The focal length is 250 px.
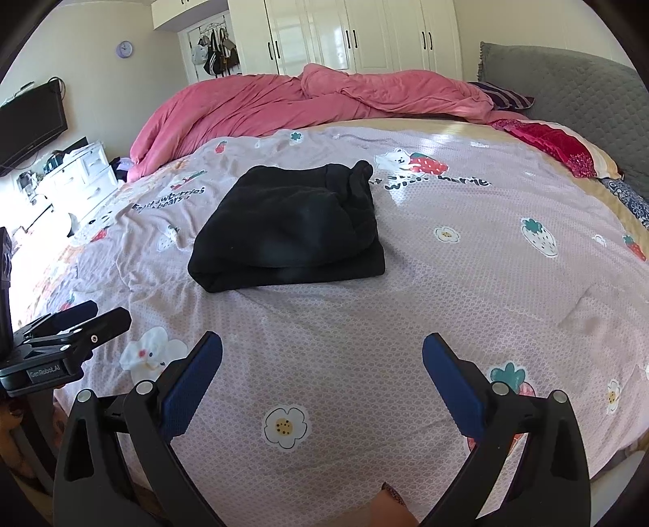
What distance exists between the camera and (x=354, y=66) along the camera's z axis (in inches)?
76.53

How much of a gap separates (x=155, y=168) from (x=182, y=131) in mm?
210

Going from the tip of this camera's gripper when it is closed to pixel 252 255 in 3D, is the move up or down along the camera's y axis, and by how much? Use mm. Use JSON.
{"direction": "up", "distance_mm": 47}

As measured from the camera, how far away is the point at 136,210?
51.9cm

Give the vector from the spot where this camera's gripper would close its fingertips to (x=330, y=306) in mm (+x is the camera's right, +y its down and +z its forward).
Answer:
(6, -2, 86)

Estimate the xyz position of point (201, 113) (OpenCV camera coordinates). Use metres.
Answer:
(-0.527, -0.666, 0.843)

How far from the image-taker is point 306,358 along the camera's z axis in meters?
0.179

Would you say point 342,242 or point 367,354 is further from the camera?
point 342,242

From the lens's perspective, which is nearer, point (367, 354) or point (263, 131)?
point (367, 354)

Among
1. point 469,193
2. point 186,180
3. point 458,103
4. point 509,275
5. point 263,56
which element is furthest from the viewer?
point 263,56

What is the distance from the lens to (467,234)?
26.7 centimetres

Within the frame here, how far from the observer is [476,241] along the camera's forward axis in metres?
0.256

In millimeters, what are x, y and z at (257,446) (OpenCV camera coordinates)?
(-44, 121, 131)

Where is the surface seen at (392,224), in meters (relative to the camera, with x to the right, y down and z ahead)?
(0.086, -0.052, 0.298)

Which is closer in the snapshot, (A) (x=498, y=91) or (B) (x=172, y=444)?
(B) (x=172, y=444)

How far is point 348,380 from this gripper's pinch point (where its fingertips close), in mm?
56

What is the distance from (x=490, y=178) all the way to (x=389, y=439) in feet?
1.483

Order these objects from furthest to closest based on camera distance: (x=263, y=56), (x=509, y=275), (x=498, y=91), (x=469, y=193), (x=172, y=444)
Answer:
(x=263, y=56)
(x=498, y=91)
(x=469, y=193)
(x=509, y=275)
(x=172, y=444)

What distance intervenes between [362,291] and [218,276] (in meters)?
0.151

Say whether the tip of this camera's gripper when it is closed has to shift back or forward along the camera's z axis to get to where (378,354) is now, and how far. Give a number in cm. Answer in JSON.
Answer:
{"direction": "forward", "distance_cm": 4.2}

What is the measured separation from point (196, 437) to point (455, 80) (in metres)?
1.518

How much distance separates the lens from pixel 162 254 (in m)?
0.342

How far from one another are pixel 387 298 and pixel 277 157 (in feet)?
1.651

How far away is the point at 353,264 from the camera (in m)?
0.233

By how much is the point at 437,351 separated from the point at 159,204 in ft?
2.096

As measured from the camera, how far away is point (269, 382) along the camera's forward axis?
167 mm

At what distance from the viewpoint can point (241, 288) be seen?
0.827 ft
